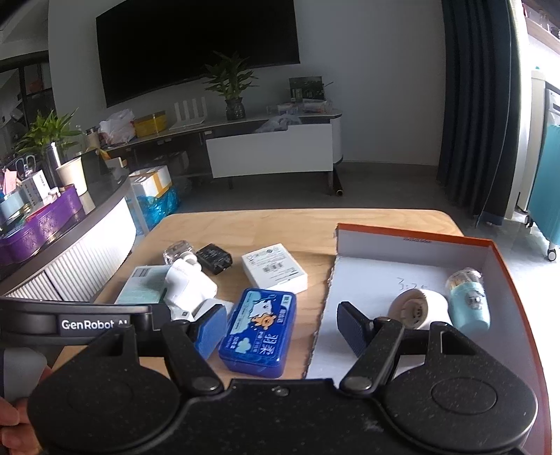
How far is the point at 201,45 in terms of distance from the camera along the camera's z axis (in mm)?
1119

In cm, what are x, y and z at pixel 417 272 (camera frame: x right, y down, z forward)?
(17.1, 3.2, 30.0)

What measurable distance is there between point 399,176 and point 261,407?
1.675 m

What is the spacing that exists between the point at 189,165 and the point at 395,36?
4.855 feet

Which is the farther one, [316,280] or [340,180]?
[340,180]

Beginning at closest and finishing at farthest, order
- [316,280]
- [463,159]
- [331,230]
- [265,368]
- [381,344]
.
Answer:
[381,344], [265,368], [316,280], [331,230], [463,159]

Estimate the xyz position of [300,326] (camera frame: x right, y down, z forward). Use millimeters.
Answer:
(19, 82, 264)

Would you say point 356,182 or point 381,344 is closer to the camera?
point 381,344

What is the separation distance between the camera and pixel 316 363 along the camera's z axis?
0.223 metres

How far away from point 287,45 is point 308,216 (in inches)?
48.68

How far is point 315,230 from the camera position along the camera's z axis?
0.409 metres

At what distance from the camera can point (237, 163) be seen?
117.7 centimetres

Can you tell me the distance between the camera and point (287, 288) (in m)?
0.289

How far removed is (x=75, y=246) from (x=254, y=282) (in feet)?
1.583

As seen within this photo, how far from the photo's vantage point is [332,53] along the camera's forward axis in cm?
114.2

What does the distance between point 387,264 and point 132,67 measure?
1.833 metres

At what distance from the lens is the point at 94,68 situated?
116.9cm

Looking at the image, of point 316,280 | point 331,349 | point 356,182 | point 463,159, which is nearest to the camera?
point 331,349

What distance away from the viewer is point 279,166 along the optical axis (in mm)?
1168

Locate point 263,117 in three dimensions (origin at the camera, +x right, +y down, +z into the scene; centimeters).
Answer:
(-9.6, -64.1, 118.0)

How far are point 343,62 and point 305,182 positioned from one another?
75.3 cm

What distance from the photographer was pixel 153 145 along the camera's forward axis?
1380 mm

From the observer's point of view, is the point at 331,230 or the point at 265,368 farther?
the point at 331,230
